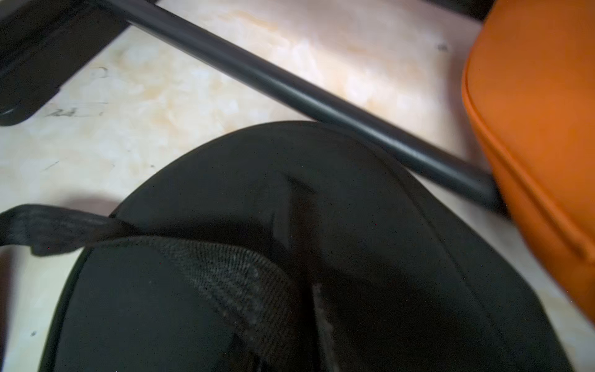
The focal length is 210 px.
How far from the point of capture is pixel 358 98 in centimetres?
18.0

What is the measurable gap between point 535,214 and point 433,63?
0.155 m

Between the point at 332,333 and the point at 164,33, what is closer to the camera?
the point at 332,333

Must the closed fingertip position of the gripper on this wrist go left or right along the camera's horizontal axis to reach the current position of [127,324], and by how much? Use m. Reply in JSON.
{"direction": "left", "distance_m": 0.082}

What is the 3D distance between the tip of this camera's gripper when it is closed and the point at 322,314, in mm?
23

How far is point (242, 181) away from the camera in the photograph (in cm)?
13.3

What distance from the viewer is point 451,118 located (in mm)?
176

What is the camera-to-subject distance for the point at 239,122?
0.163 meters

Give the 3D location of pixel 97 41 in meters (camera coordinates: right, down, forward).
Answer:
(-0.163, -0.108, 0.176)

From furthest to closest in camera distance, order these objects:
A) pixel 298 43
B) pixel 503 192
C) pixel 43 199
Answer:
pixel 298 43 > pixel 43 199 > pixel 503 192

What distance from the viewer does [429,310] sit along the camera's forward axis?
0.356 feet

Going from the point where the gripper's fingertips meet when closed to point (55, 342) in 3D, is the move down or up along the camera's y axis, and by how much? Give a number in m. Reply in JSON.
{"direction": "down", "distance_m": 0.026}

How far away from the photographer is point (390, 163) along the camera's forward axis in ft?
0.452

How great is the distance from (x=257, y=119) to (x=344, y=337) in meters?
0.140

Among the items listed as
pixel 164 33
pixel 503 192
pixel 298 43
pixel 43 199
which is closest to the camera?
pixel 503 192

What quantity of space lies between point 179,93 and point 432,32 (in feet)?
0.810

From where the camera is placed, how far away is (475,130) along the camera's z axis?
13.0 cm

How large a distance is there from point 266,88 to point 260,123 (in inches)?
1.05

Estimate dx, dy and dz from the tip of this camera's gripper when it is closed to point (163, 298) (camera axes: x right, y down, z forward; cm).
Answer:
(-6.6, 0.6, 1.2)

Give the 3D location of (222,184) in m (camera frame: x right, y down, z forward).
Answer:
(-0.043, 0.004, 0.132)

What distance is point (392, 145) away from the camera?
140 mm

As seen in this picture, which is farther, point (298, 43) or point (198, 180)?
point (298, 43)

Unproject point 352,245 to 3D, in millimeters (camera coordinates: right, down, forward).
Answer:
(36, 36, 120)

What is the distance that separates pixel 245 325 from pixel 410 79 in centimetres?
21.6

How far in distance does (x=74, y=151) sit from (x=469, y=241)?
0.870ft

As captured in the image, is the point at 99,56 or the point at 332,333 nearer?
the point at 332,333

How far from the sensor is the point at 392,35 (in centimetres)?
20.6
